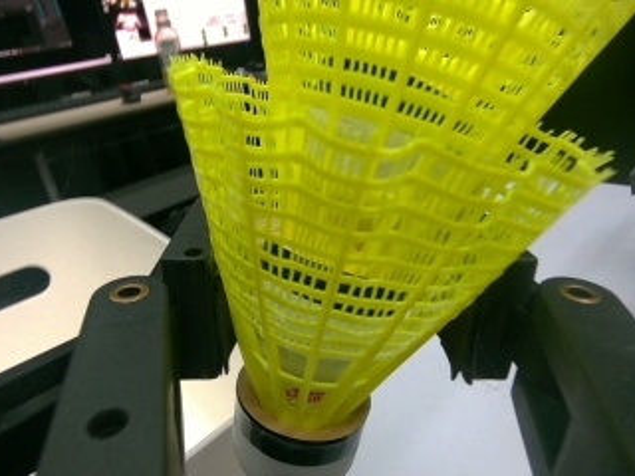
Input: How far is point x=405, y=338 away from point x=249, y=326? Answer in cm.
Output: 2.7
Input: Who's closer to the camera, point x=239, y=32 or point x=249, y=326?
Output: point x=249, y=326
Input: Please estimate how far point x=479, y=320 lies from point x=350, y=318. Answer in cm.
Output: 3.4
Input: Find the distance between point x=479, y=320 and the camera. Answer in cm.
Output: 8.8
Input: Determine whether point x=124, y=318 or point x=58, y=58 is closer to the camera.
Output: point x=124, y=318
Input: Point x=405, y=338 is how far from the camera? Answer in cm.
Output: 7.3
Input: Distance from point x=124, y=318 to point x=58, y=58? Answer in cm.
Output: 168.8
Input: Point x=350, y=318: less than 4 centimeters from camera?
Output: No
